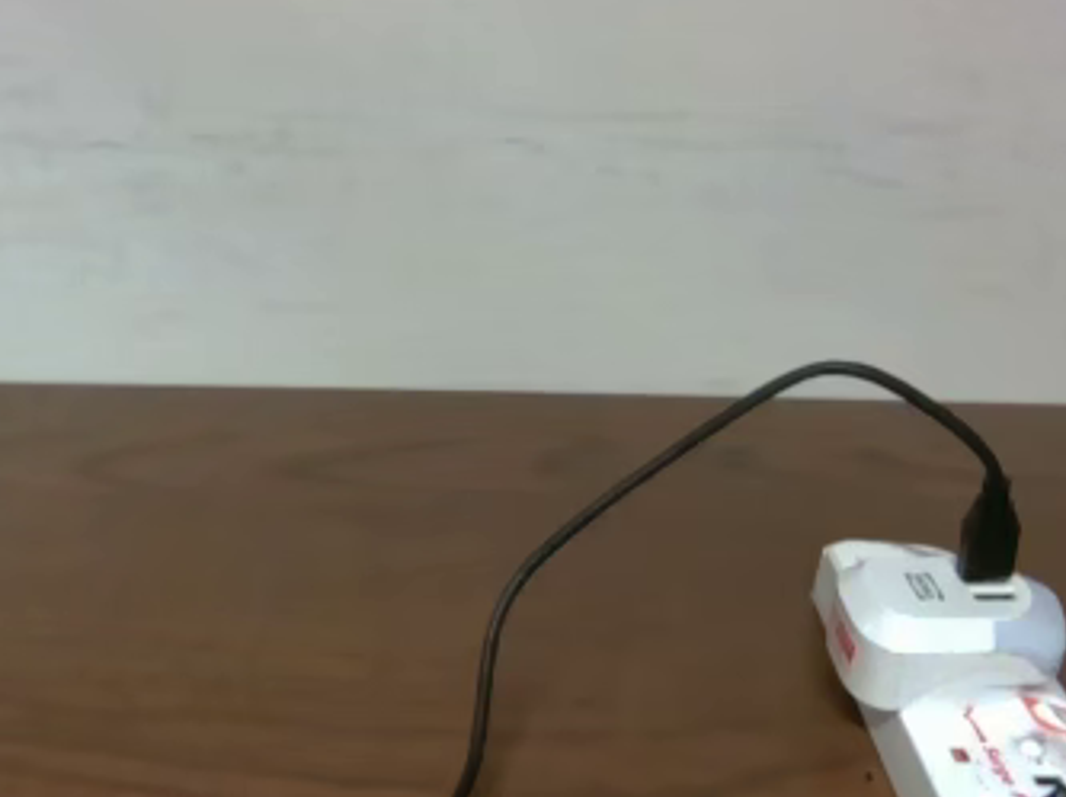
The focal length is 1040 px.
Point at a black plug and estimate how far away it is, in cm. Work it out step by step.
Position in the image: (987, 558)
Edges: (985, 579), (996, 478)
Apparent size = √((996 − 985)² + (579 − 478)²) = 102 px
True size ≈ 3.3 cm
Depth = focal length × true size ÷ apparent size = 1040 × 3.3 ÷ 102 = 33.6 cm
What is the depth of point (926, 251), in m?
0.567
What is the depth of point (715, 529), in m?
0.478
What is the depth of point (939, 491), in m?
0.507
